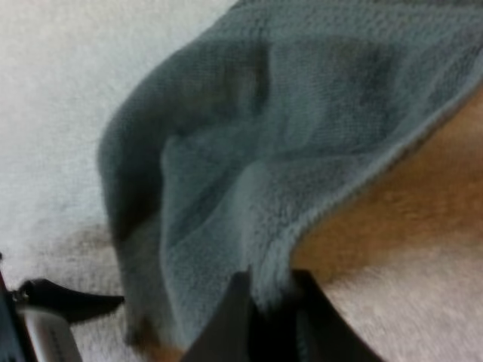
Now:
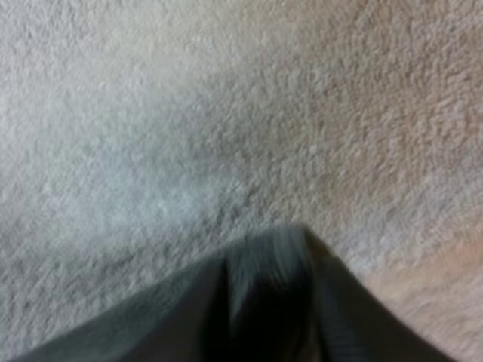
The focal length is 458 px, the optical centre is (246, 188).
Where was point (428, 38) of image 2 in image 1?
out of view
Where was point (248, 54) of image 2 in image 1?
out of view
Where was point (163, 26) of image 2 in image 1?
out of view
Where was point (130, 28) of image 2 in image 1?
out of view
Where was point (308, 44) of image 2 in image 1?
out of view
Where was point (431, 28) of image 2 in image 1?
out of view
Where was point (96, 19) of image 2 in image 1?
out of view
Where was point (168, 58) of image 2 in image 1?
out of view
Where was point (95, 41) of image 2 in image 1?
out of view
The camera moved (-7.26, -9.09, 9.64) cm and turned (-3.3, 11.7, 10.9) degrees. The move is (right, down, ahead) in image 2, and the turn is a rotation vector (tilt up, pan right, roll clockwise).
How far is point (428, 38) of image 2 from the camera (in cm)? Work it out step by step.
Match in image 1: out of view, so can't triangulate
Depth ≈ 19.4 cm
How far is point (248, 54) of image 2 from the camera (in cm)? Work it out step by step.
Match in image 1: out of view, so can't triangulate
Depth ≈ 21.1 cm
